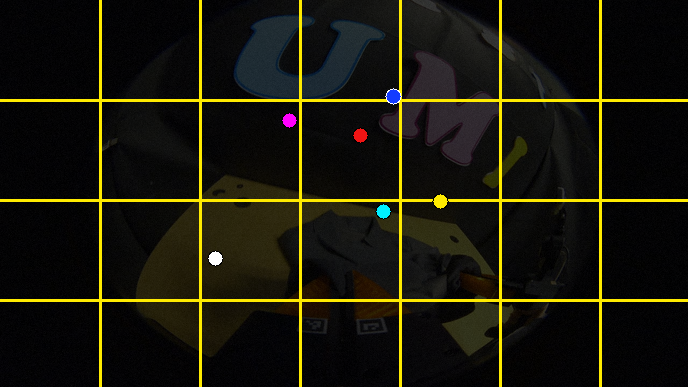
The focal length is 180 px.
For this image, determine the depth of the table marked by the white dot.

25.9 centimeters

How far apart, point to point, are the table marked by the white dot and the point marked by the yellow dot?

73.3 centimeters

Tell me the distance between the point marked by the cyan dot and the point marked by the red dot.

34.7 centimeters

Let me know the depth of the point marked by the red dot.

41.0 centimeters

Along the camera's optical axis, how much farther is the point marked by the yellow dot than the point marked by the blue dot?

26.7 centimeters

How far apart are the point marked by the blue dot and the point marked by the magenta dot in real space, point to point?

26.1 centimeters

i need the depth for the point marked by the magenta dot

37.2 centimeters

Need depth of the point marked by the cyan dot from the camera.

63.8 centimeters

